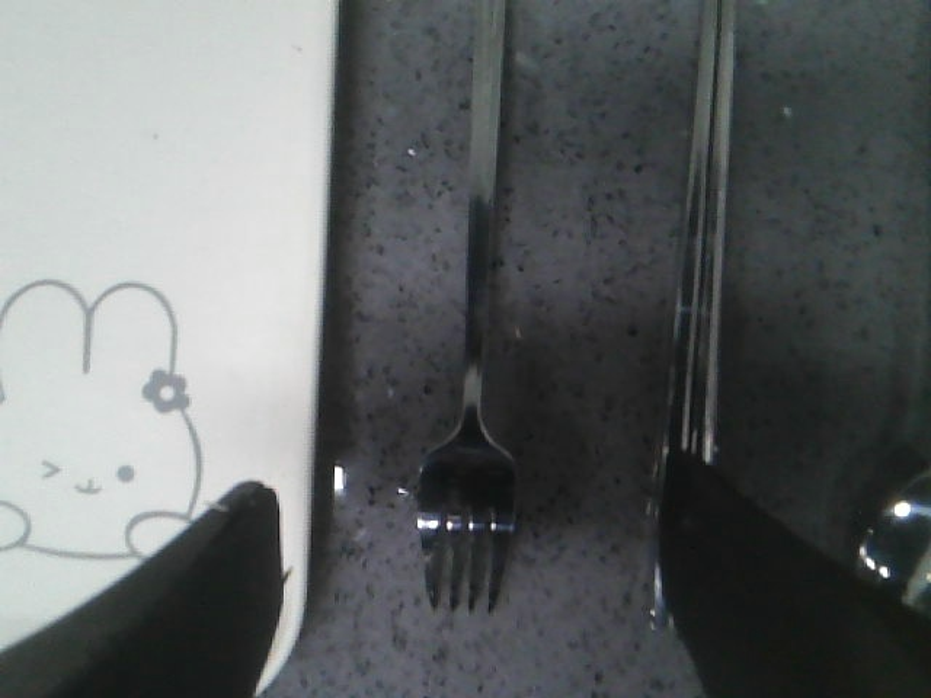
Q1. For alignment with the thin shiny metal shaft located at column 690, row 420, what lateral step should the arm take in cm? Roughly is fine.
A1. 6 cm to the right

Q2. How far forward must the end effector still travel before its fingertips draw level with the fork located at column 467, row 487 in cm? Roughly is fine.
A2. 6 cm

Q3. Looking down the gripper's axis, how far ahead of the tips is the thin shiny metal shaft located at column 690, row 420 in cm? Roughly is fine.
A3. 7 cm

